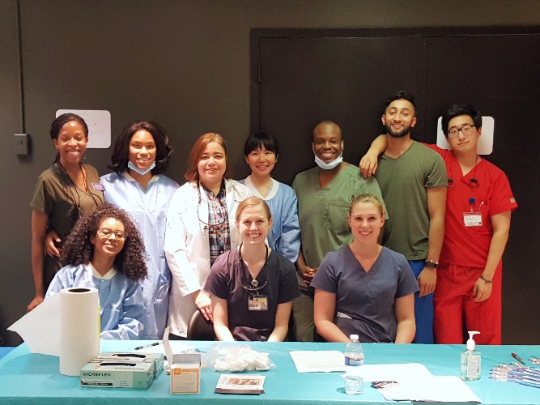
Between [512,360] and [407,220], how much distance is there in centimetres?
127

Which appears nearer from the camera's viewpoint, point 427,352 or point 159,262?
point 427,352

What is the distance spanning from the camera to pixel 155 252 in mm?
3244

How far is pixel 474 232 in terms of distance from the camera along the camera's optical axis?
3336 mm

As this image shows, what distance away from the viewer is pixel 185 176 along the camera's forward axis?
3.27 m

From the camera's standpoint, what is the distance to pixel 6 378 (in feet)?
6.25

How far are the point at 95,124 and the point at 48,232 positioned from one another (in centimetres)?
75

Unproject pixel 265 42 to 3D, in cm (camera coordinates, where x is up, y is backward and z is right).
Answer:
(97, -359, -2)

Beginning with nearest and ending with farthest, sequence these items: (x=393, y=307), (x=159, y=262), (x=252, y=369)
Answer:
(x=252, y=369), (x=393, y=307), (x=159, y=262)

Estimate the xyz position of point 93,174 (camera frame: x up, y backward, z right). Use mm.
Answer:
(164, -3463, -1038)

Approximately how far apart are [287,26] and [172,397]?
249 centimetres

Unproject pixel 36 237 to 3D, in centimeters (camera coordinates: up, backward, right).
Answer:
(-20, -331, -132)

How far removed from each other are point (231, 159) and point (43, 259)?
125 centimetres

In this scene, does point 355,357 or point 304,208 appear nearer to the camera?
point 355,357

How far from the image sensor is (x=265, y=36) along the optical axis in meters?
3.59

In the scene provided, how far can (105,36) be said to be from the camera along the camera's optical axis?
362 cm

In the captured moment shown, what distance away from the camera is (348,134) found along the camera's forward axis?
142 inches

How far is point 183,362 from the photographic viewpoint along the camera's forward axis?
1.88 metres

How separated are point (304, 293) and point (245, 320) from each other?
0.60 metres

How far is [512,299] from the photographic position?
368cm

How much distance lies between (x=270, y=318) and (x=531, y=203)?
189 cm

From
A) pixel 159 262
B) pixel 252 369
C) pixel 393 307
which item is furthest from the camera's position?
pixel 159 262

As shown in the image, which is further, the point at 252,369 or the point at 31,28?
the point at 31,28
